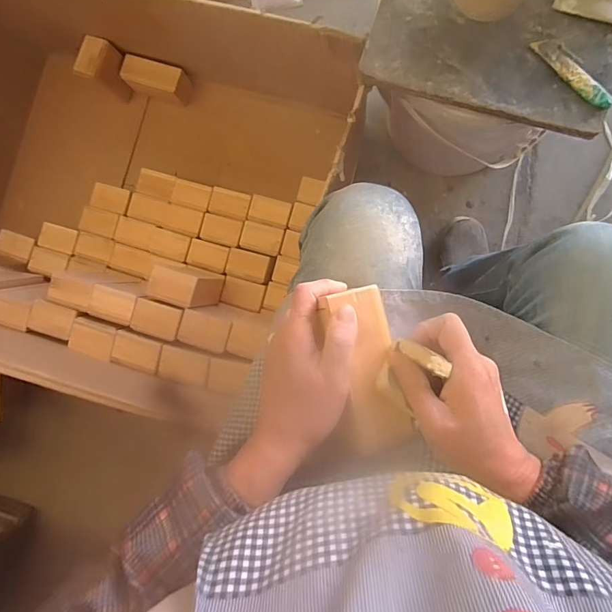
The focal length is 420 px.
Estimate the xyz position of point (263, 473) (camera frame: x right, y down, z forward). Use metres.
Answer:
(-0.030, 0.115, 0.316)

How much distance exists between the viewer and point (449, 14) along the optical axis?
0.441 m

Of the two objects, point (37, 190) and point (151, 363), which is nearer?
point (151, 363)

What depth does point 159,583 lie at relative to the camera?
28.7cm

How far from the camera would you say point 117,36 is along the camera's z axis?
759 mm

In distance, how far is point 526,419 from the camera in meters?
0.404

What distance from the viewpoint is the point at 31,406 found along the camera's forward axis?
40.06 inches

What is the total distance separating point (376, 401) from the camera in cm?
34.1

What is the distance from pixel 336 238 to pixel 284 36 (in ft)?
1.983

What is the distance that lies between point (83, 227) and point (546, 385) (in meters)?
0.803

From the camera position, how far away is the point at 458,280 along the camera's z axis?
674mm

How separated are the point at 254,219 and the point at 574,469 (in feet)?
1.934

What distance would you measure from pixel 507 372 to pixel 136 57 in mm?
877

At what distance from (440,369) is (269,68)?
76.3cm

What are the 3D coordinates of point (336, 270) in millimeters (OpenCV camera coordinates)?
(30, -39, 410)

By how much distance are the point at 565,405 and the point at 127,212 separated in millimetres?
755

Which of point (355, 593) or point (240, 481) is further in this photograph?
point (240, 481)

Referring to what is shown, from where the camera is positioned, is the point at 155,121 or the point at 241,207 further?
the point at 155,121

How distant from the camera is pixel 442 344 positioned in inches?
13.05

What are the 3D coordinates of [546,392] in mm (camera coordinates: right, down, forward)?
(220, 75, 393)

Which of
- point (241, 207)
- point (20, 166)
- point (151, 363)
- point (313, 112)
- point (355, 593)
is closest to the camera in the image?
point (355, 593)

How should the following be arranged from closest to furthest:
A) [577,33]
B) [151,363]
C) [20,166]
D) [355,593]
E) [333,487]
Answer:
[355,593]
[333,487]
[577,33]
[151,363]
[20,166]

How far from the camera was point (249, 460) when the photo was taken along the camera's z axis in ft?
1.063
